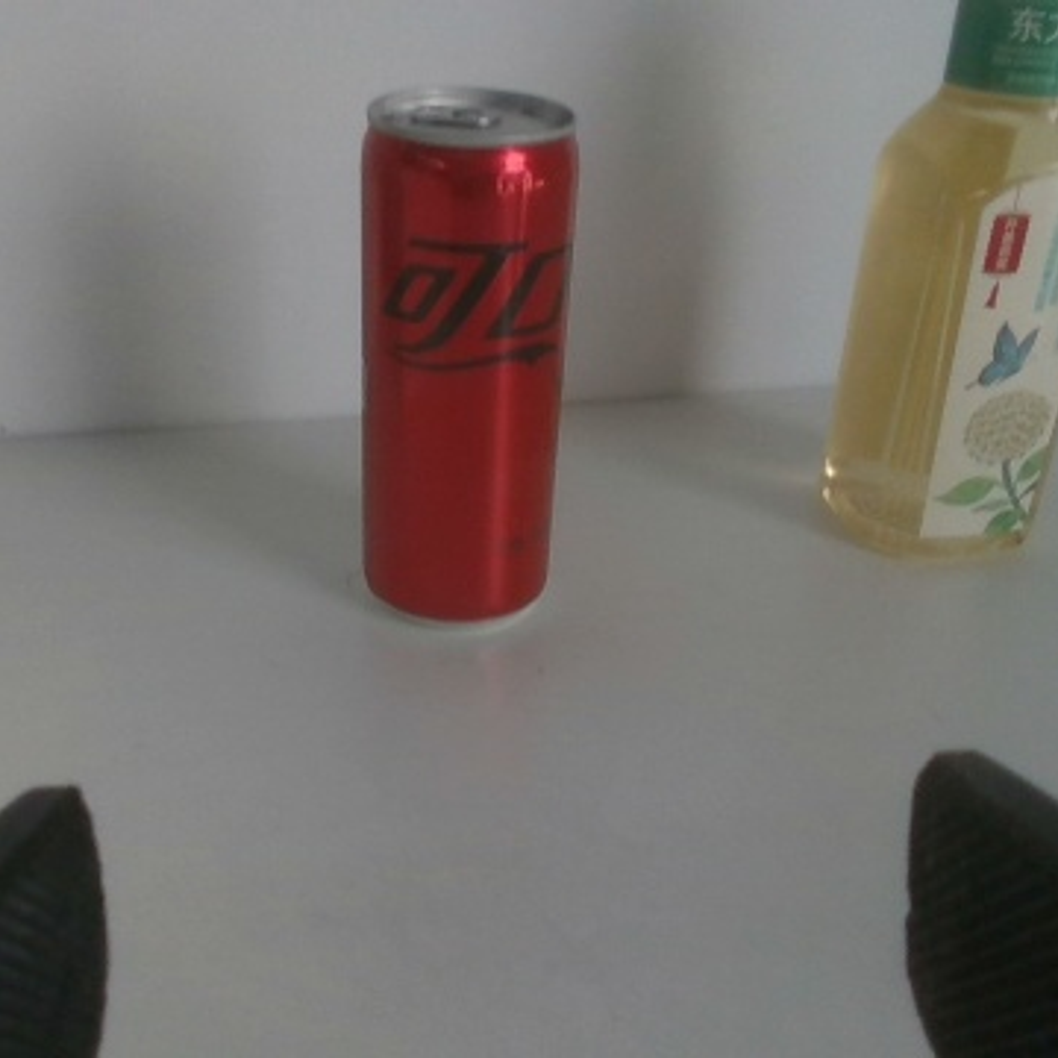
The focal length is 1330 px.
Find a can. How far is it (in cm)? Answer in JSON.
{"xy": [471, 148], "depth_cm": 32.3}
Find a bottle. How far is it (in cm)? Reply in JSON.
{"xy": [1000, 189], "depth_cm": 38.5}
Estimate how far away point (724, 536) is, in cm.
46.6
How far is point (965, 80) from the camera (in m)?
0.393
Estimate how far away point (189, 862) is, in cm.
31.8
